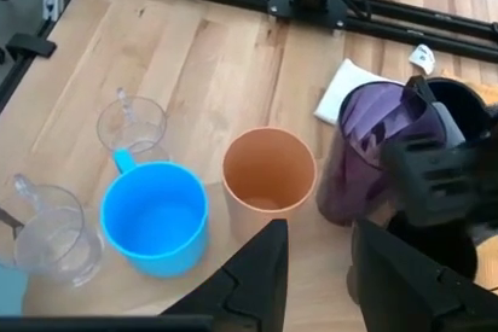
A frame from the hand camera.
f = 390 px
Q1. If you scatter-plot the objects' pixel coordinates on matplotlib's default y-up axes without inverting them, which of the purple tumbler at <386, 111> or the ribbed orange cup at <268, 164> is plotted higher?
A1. The ribbed orange cup.

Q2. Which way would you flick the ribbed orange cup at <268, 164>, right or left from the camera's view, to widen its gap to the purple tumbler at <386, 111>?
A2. Left.

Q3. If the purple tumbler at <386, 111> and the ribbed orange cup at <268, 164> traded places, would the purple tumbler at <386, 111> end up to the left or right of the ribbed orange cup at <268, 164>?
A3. Left.

